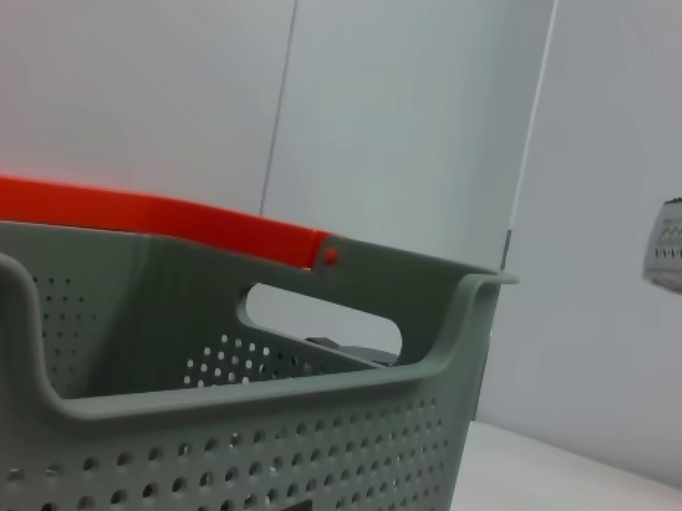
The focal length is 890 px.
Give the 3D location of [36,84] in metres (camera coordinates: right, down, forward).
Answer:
(-0.164, -0.092, 0.480)

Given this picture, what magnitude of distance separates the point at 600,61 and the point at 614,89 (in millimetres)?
33

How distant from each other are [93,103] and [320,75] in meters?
0.203

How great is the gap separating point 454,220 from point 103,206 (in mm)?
425

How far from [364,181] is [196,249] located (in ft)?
0.761

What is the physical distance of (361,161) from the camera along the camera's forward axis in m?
0.727

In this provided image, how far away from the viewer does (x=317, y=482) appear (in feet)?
0.992

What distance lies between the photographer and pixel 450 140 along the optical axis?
32.56 inches

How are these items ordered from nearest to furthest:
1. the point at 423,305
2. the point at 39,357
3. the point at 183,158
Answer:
the point at 39,357 < the point at 423,305 < the point at 183,158

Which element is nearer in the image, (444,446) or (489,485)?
(444,446)

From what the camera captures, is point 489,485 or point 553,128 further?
point 553,128

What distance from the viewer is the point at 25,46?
47.2cm

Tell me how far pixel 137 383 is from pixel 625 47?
1.987 feet

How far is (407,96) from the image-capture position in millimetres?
758

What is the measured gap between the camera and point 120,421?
22.4 centimetres

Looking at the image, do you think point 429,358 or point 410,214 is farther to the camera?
point 410,214

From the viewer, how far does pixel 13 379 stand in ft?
0.657

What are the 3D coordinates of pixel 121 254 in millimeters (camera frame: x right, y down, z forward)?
(-130, -1, 528)

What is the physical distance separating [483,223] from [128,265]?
467 mm

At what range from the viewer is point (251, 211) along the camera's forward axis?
2.083 ft

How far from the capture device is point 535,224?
0.943 m

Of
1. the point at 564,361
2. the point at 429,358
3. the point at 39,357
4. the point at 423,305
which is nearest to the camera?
the point at 39,357

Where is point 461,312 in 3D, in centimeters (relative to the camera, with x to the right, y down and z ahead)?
(4.8, 2.3, 35.6)
